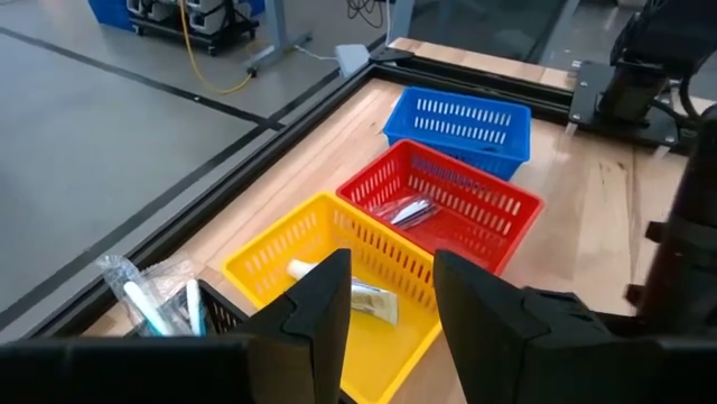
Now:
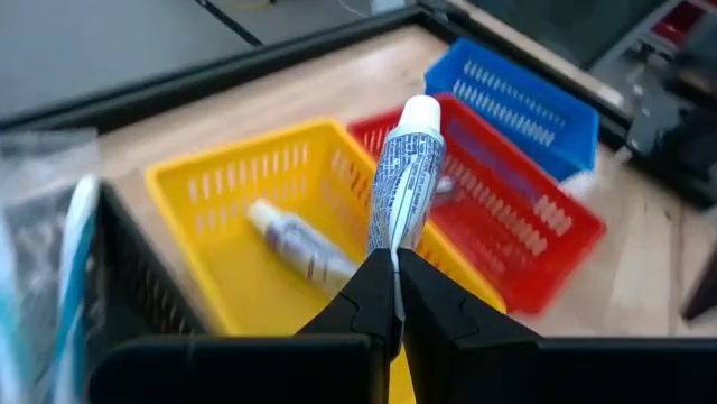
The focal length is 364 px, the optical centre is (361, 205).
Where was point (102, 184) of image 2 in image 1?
[198, 282]
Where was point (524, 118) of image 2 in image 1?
[477, 128]
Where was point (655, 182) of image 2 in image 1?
[606, 140]
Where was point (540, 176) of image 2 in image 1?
[489, 179]
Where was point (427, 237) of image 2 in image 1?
[408, 250]
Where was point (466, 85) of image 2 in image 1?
[424, 118]
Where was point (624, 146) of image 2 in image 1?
[569, 121]
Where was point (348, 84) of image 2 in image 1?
[333, 150]
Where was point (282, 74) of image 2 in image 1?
[282, 160]
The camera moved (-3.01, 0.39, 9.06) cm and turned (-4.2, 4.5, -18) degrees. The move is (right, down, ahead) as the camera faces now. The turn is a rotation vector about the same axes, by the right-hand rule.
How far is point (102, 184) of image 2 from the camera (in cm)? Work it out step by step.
Same point in image 1: (198, 282)
Lens distortion: small
Without the rotation = (198, 282) rotated by (4.2, -4.5, 18) degrees = (152, 197)
Shift in x = 152 - 102 = 50 px
Pixels from centre = 152 - 361 = -209 px
Depth = (focal length · move right - pixels from centre · move ahead) / shift = (364 · (-3.01) - (-209) · 9.06) / 50 = (-1095.64 - (-1893.54)) / 50 = 797.9 / 50 = 16.0 cm
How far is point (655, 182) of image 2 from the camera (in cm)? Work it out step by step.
Same point in image 1: (606, 140)
Lens distortion: small
Without the rotation = (606, 140) rotated by (4.2, -4.5, 18) degrees = (580, 188)
Shift in x = 580 - 655 = -75 px
Pixels from centre = 580 - 361 = 219 px
Depth = (focal length · move right - pixels from centre · move ahead) / shift = (364 · (-3.01) - 219 · 9.06) / (-75) = (-1095.64 - 1984.14) / (-75) = -3079.78 / (-75) = 41.1 cm
